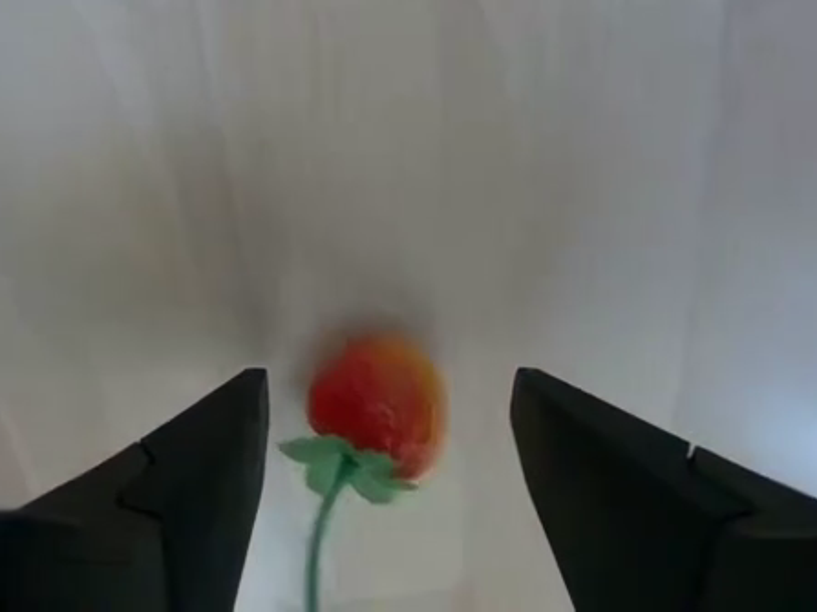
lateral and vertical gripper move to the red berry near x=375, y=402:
0.0 cm to the left, 0.1 cm down
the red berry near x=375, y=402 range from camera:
10.8 cm
